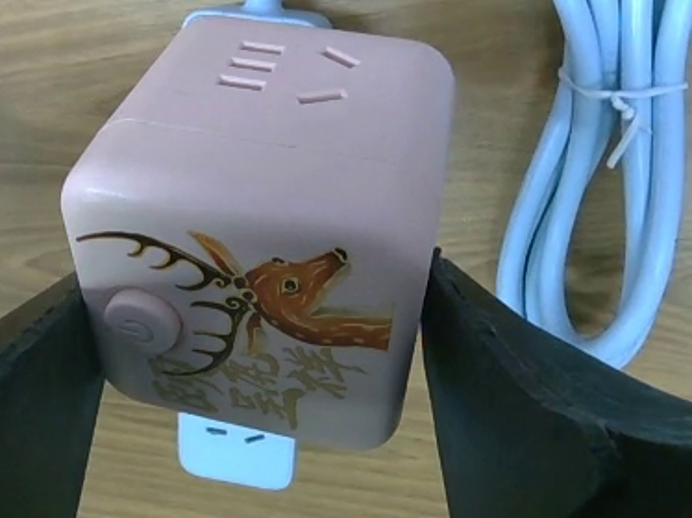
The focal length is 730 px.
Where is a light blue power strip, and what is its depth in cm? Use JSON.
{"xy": [217, 450], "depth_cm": 26.7}
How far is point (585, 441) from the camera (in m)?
0.064
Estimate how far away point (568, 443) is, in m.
0.068
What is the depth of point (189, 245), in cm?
10.6
